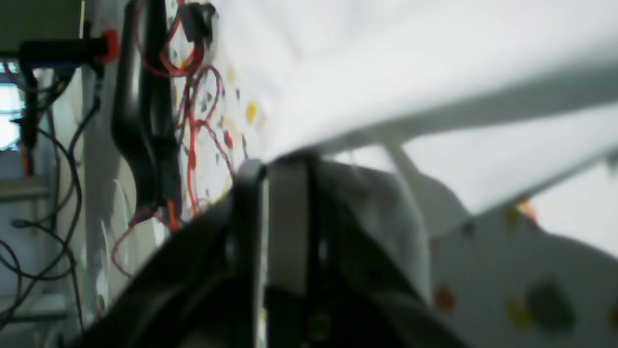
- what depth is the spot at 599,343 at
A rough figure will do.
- 12 cm.
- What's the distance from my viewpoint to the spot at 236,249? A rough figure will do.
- Depth: 9 cm.
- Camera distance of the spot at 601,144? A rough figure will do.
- It's about 12 cm away.
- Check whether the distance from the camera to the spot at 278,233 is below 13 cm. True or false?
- True
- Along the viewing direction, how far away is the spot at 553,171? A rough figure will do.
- About 13 cm.
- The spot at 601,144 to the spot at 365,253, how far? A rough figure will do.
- Roughly 6 cm in a straight line.
